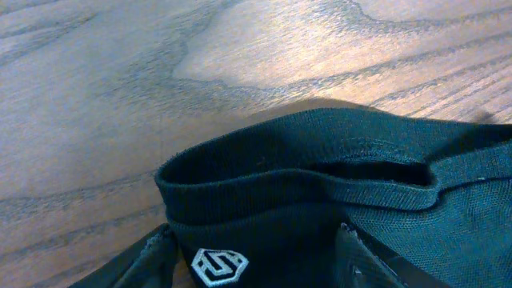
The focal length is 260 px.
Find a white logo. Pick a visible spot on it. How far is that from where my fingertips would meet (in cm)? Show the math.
Where the fingertips would meet: at (255, 236), depth ~ 9.5 cm
White logo: at (219, 265), depth ~ 9.0 cm
Forward = object depth - fingertip depth = 9.0 - 9.5 = -0.5 cm
Right of the fingertips ~ -1.2 cm
Down from the fingertips ~ 0.8 cm
Total distance = sqrt(forward**2 + right**2 + down**2) = sqrt((-0.5)**2 + (-1.2)**2 + 0.8**2) = 1.5 cm
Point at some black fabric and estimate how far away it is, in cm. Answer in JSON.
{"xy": [322, 168], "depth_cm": 10.4}
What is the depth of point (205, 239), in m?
0.088
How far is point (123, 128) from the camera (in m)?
0.105
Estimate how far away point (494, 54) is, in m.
0.128
